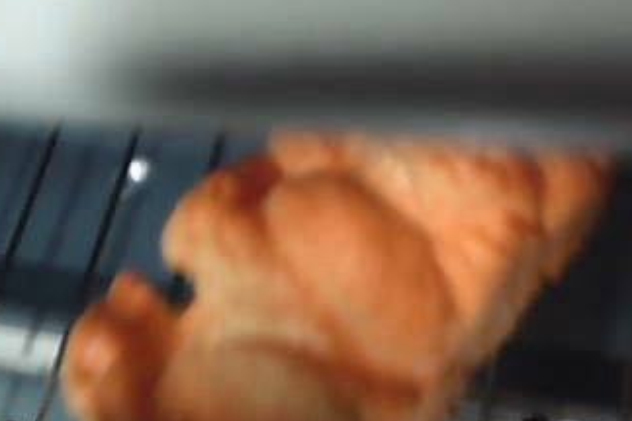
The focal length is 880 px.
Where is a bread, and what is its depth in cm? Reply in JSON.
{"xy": [316, 329], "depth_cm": 12.3}
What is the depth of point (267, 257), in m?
0.12
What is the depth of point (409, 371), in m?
0.12
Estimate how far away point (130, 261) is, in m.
0.26
